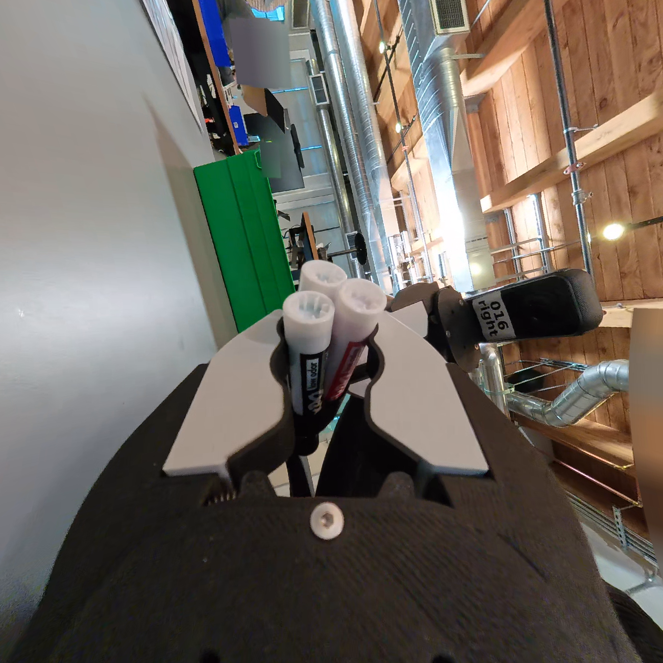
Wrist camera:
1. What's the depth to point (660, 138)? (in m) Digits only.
1.873
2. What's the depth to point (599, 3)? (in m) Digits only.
2.015
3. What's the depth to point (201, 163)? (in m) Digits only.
0.501
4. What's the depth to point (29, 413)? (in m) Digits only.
0.083
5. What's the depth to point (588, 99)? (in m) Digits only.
2.214
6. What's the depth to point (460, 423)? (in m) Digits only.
0.073
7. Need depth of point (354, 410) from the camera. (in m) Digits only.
0.331
